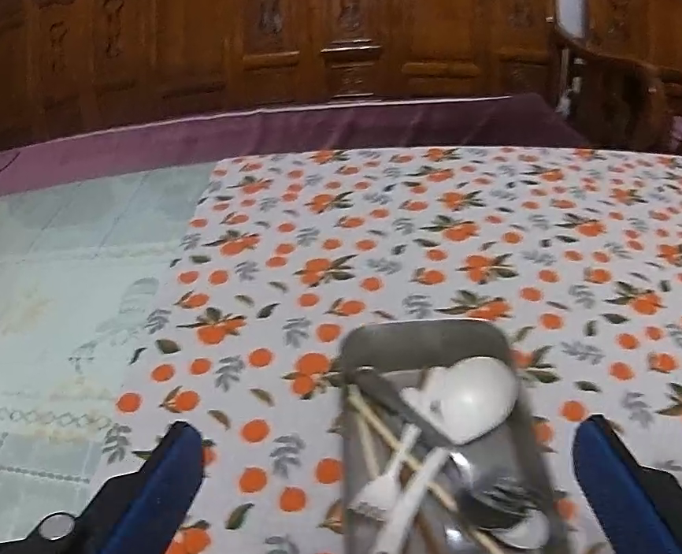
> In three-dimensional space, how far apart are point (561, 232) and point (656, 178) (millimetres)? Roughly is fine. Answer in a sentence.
distance from point (561, 232) to point (656, 178) is roughly 282 mm
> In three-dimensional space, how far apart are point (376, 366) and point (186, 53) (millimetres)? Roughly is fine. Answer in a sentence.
distance from point (376, 366) to point (186, 53) is roughly 1223 mm
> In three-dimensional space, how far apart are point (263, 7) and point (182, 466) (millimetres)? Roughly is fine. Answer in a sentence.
distance from point (263, 7) to point (182, 466) is roughly 1357 mm
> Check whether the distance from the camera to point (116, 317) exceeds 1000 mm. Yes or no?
No.
